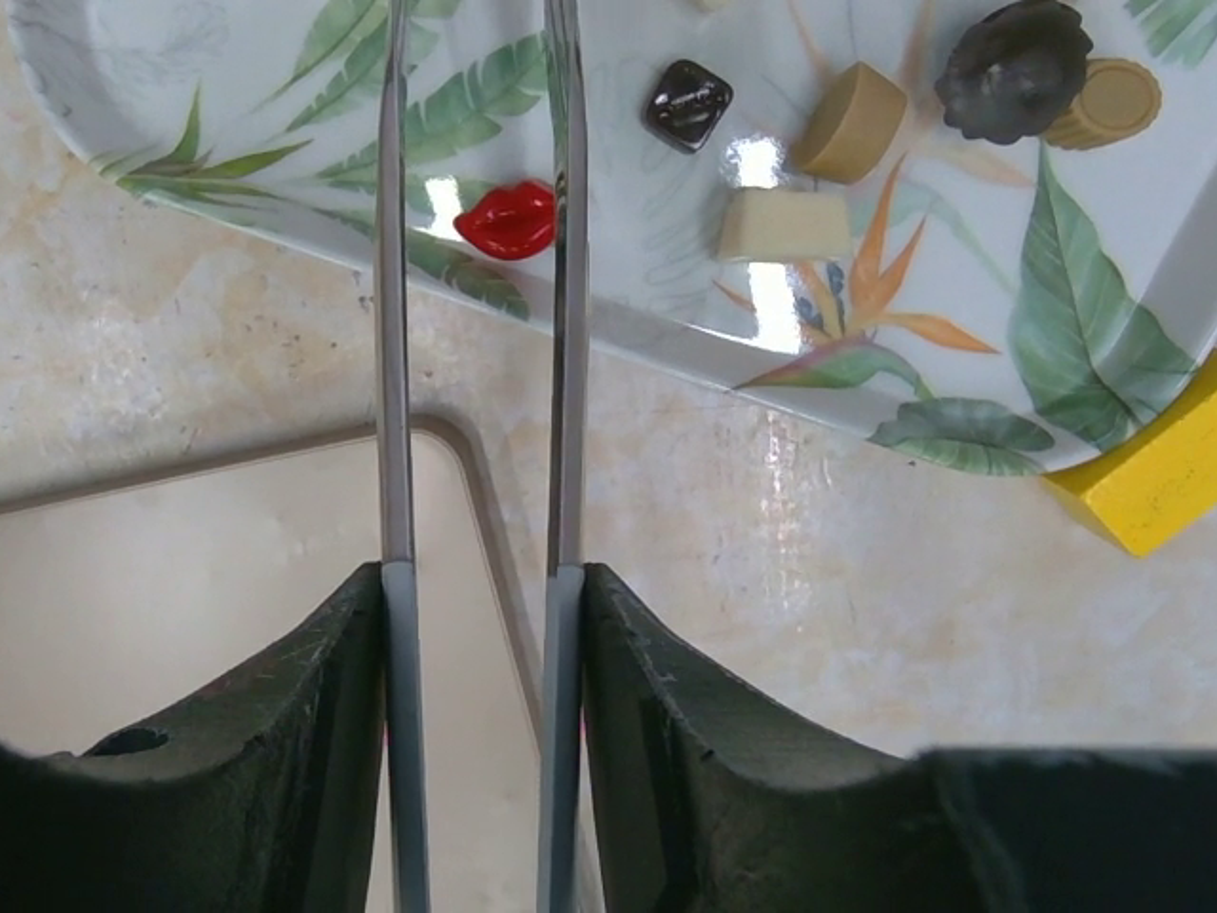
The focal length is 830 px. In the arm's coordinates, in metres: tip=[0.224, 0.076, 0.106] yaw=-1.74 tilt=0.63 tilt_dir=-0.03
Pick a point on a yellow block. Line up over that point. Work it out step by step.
Yellow block: at (1151, 485)
Spot straight below the gripper: (526, 454)
Error right in the image ≈ 0.159 m
Error up in the image ≈ 0.002 m
Image right, in the arm's axes = (cos(yaw), sin(yaw)) = (cos(-1.74), sin(-1.74)) = (-0.168, -0.986)
Image up, in the arm's axes = (-sin(yaw), cos(yaw)) = (0.986, -0.168)
Move = error right · image right + error up · image up = 0.159 · (-0.168, -0.986) + 0.002 · (0.986, -0.168) = (-0.025, -0.157) m
New position = tip + move = (0.224, 0.076) + (-0.025, -0.157) = (0.199, -0.081) m
Distance to move = √((-0.025)² + (-0.157)²) = 0.159 m
Already lined up (within 0.02 m)? 0.159 ≥ 0.02, so no
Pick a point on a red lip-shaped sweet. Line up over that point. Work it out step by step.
Red lip-shaped sweet: at (506, 227)
Spot straight below the gripper: (526, 454)
Error right in the image ≈ -0.005 m
Error up in the image ≈ 0.063 m
Image right, in the arm's axes = (cos(yaw), sin(yaw)) = (cos(-1.74), sin(-1.74)) = (-0.168, -0.986)
Image up, in the arm's axes = (-sin(yaw), cos(yaw)) = (0.986, -0.168)
Move = error right · image right + error up · image up = -0.005 · (-0.168, -0.986) + 0.063 · (0.986, -0.168) = (0.063, -0.006) m
New position = tip + move = (0.224, 0.076) + (0.063, -0.006) = (0.287, 0.070) m
Distance to move = √(0.063² + (-0.006)²) = 0.063 m
Already lined up (within 0.02 m)? 0.063 ≥ 0.02, so no
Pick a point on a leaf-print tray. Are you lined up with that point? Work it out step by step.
Leaf-print tray: at (999, 341)
Spot straight below the gripper: (526, 454)
Error right in the image ≈ 0.126 m
Error up in the image ≈ 0.036 m
Image right, in the arm's axes = (cos(yaw), sin(yaw)) = (cos(-1.74), sin(-1.74)) = (-0.168, -0.986)
Image up, in the arm's axes = (-sin(yaw), cos(yaw)) = (0.986, -0.168)
Move = error right · image right + error up · image up = 0.126 · (-0.168, -0.986) + 0.036 · (0.986, -0.168) = (0.014, -0.130) m
New position = tip + move = (0.224, 0.076) + (0.014, -0.130) = (0.238, -0.054) m
Distance to move = √(0.014² + (-0.130)²) = 0.131 m
Lined up (within 0.02 m)? 0.131 ≥ 0.02, so no
